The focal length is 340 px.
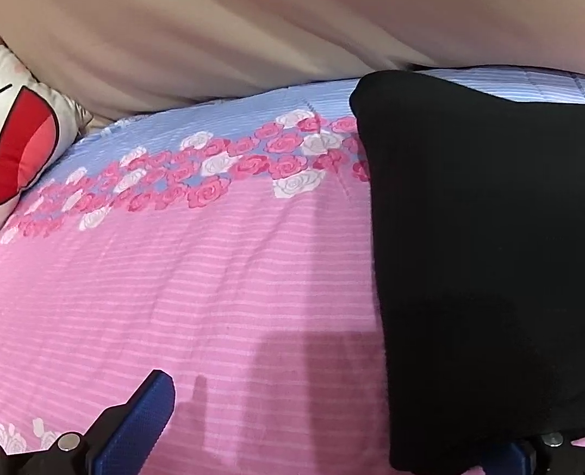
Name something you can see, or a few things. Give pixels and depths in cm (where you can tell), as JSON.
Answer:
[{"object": "bed", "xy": [200, 288], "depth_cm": 18.7}, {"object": "black pants", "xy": [542, 256]}]

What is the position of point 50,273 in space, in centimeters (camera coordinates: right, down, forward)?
(-21.7, 2.5, 24.3)

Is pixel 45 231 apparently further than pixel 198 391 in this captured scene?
Yes

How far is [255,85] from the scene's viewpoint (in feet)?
1.27

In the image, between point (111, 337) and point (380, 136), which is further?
point (380, 136)

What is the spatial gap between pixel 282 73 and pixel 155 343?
0.33m

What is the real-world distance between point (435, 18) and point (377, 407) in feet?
1.11

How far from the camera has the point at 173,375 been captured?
146mm

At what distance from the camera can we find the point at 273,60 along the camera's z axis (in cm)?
35.1

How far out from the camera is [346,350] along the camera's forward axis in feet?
0.45

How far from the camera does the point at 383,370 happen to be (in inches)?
5.00

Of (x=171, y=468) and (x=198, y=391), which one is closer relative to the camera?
(x=171, y=468)

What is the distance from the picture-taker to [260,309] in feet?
0.54

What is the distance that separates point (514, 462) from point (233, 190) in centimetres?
23.9

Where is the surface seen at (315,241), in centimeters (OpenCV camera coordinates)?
(1.3, 0.2, 19.2)

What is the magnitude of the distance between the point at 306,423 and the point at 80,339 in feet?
0.51

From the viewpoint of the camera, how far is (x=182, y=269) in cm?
19.8

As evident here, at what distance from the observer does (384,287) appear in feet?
0.48
